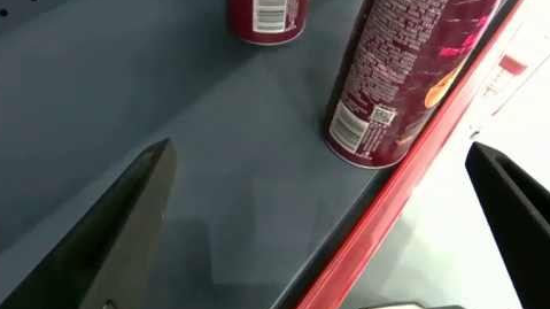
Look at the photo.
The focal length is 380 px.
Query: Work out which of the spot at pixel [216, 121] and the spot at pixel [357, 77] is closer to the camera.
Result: The spot at pixel [357, 77]
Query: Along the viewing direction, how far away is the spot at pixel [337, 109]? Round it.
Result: Roughly 24 centimetres
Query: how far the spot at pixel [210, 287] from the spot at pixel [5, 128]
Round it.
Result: Roughly 17 centimetres
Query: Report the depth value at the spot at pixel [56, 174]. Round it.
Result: Roughly 24 centimetres
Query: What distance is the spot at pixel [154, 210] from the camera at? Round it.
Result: Roughly 10 centimetres
